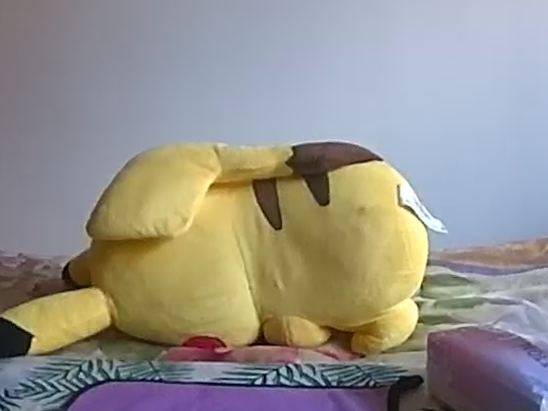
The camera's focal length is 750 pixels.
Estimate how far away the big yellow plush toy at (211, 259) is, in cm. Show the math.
True size ≈ 20.9 cm
Edge pixels: (210, 144), (212, 337)
Size in pixels = √((212 − 210)² + (337 − 144)²) = 193 px
Distance = focal length × true size / size in pixels = 750 × 20.9 / 193 = 81.2 cm
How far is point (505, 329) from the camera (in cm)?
57.7
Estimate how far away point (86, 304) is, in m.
0.765
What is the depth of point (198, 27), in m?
1.751
